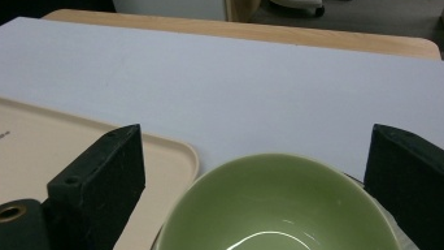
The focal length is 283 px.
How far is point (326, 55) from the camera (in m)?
0.383
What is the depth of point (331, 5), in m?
1.778
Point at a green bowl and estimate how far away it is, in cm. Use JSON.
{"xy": [279, 219], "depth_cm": 20.1}
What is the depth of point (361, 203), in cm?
15.8
